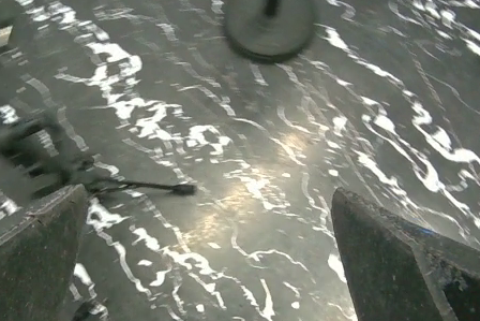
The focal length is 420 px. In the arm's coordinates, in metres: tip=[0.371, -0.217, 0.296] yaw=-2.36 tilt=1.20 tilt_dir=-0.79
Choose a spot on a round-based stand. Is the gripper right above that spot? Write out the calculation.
Round-based stand: at (272, 40)
Going straight down, the gripper lands at: (211, 255)
Offset right in the image ~ 0.066 m
Offset up in the image ~ 0.227 m
Image right, in the arm's axes = (cos(yaw), sin(yaw)) = (cos(-2.36), sin(-2.36)) = (-0.710, -0.704)
Image up, in the arm's axes = (-sin(yaw), cos(yaw)) = (0.704, -0.710)
Move = offset right * image right + offset up * image up = 0.066 * (-0.710, -0.704) + 0.227 * (0.704, -0.710) = (0.113, -0.208) m
Goal = tip + move = (0.371, -0.217) + (0.113, -0.208) = (0.484, -0.425) m
Length of the move = sqrt(0.113**2 + (-0.208)**2) = 0.237 m
Lined up (within 0.02 m)? 0.237 >= 0.02, so no
